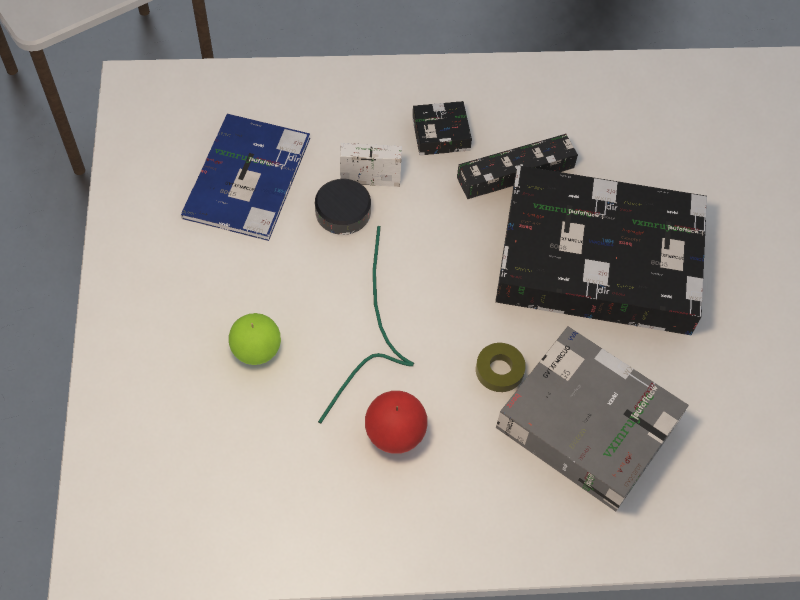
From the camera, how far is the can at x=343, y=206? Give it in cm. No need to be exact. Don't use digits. One hundred sixty-six centimetres
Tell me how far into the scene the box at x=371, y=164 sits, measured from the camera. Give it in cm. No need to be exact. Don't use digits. One hundred sixty-eight centimetres
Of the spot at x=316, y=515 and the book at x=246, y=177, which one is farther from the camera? The book at x=246, y=177
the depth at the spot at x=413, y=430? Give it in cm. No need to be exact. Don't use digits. One hundred forty-five centimetres
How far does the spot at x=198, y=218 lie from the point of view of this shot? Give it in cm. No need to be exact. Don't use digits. One hundred sixty-seven centimetres
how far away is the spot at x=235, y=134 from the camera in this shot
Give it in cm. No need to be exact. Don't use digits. One hundred seventy-five centimetres
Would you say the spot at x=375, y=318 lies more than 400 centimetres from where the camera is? No
